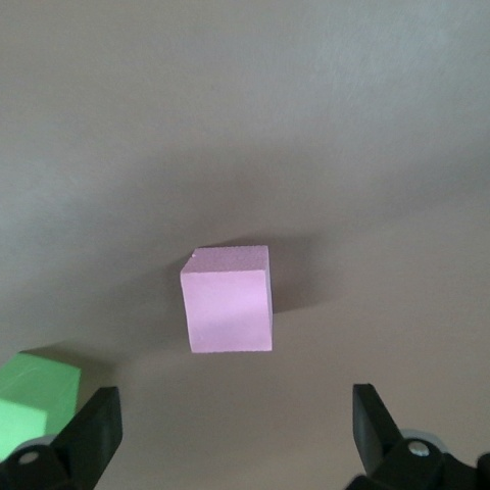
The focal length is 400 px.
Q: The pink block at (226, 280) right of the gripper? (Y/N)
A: N
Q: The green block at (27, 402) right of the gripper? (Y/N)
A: N
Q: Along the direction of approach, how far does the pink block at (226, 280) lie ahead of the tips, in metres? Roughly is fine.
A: 0.11 m
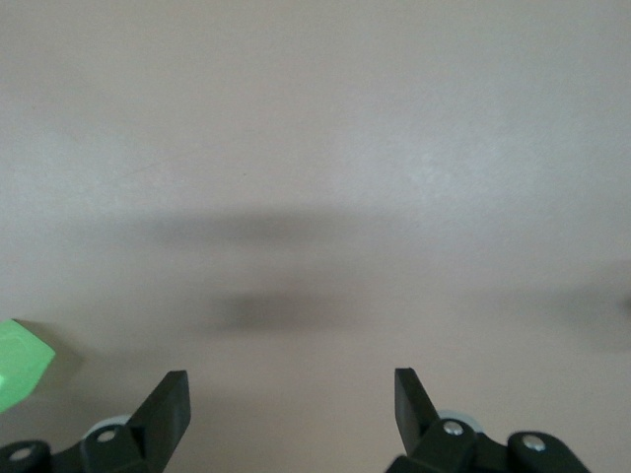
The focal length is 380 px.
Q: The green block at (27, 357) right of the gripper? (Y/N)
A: N
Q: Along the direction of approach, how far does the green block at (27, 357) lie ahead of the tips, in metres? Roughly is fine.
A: 0.20 m
